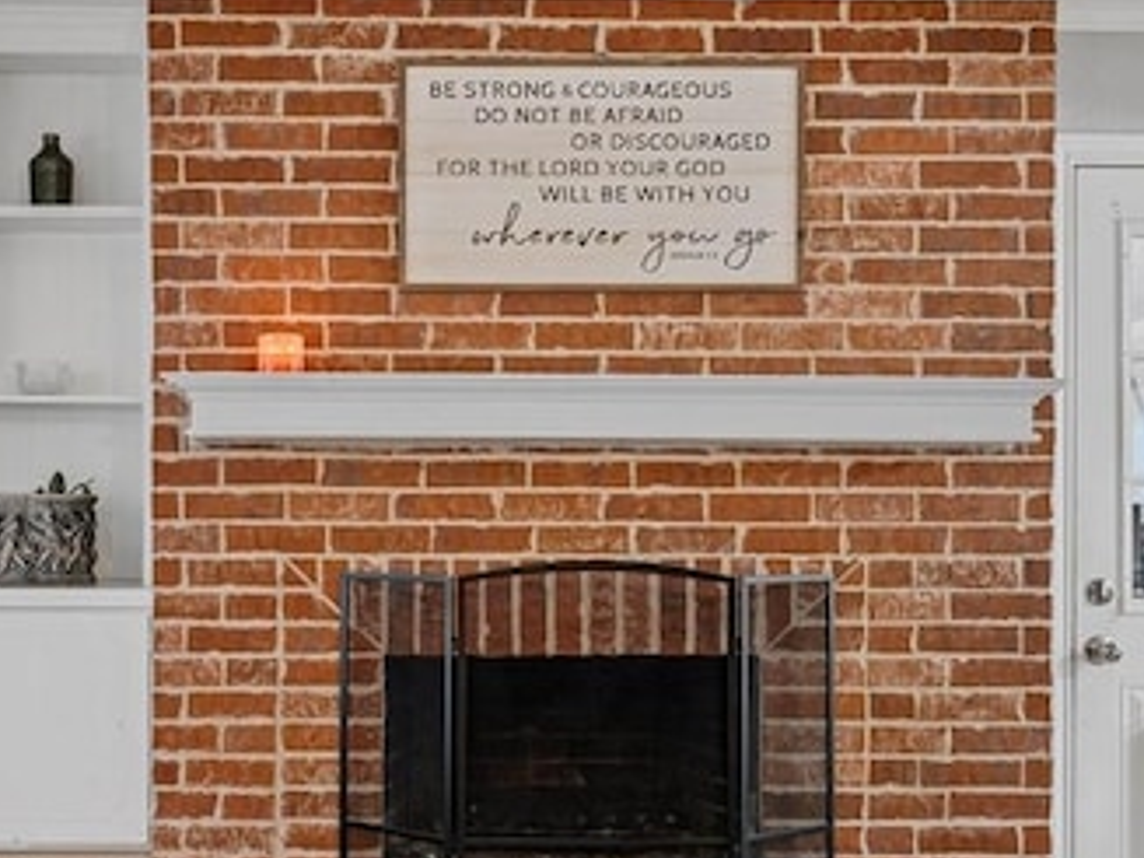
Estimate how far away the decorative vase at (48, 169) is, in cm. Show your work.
Edge pixels: (51, 131), (51, 206)
Actual size ≈ 17.9 cm
Size in pixels = 206 − 131 = 75 px
Focal length ≈ 1650 px
Distance from the camera = focal length × actual size / size in pixels = 1650 × 17.9 / 75 = 393.8 cm
